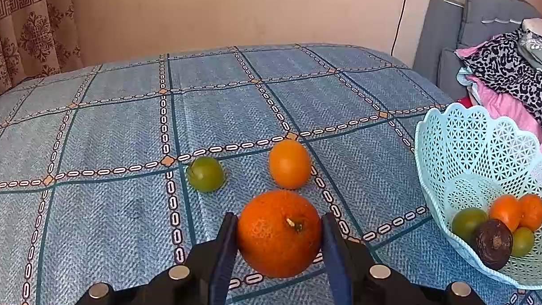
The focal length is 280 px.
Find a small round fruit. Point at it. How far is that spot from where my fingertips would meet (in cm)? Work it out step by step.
Where the fingertips would meet: at (276, 224), depth ≈ 13.1 cm
Small round fruit: at (289, 158), depth ≈ 21.8 cm
Forward = object depth - fingertip depth = 21.8 - 13.1 = 8.7 cm
Right of the fingertips ≈ 1.0 cm
Down from the fingertips ≈ -3.0 cm
Distance = √(forward² + right² + down²) = √(8.7² + 1.0² + (-3.0)²) = 9.3 cm
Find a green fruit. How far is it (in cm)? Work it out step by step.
Pixel: (204, 172)
Edge pixels: (197, 158), (213, 191)
Size in pixels = √((213 - 197)² + (191 - 158)²) = 37 px
Physical size ≈ 2.9 cm
Distance from the camera = focal length · physical size / size in pixels = 280 · 2.9 / 37 = 21.9 cm
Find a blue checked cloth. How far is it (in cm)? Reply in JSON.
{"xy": [66, 191], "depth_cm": 18.7}
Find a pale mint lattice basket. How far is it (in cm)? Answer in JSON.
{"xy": [472, 158], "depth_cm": 25.7}
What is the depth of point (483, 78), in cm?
107.5
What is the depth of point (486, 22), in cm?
107.8
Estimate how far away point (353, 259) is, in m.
0.09
